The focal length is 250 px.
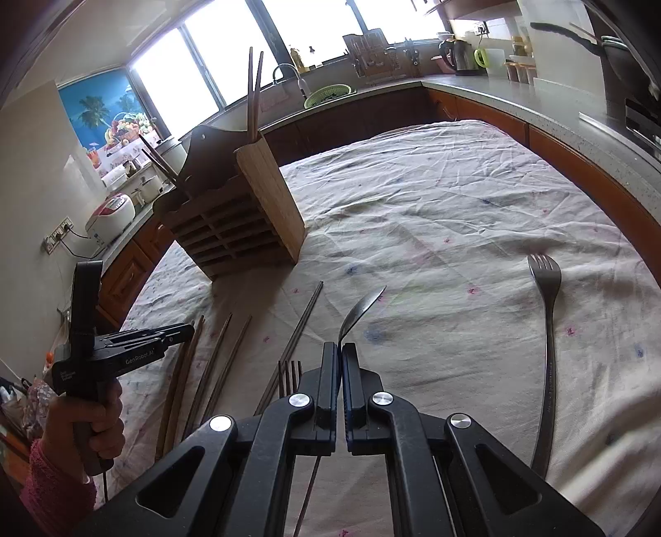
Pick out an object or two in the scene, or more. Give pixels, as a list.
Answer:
- metal spoon [359, 310]

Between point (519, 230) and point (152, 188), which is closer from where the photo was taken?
point (519, 230)

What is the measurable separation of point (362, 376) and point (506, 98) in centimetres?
68.1

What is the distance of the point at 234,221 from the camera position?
0.248 meters

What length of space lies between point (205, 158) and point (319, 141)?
1188 millimetres

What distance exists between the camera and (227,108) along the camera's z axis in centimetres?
166.2

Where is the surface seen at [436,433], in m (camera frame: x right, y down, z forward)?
(0.031, 0.047, 0.065)

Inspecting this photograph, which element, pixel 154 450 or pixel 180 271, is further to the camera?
pixel 180 271

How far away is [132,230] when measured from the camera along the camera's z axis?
2.928 feet

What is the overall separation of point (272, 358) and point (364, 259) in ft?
0.413

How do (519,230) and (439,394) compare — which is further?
(519,230)

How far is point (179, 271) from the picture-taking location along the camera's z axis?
40.0 centimetres

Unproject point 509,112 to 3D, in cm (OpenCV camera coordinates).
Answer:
(38.4, -38.0, 36.7)

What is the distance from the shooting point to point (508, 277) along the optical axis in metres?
0.171

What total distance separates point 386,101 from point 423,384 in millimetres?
1359

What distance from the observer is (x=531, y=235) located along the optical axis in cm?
18.5

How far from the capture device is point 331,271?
0.252 m

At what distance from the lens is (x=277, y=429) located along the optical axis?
0.209 ft
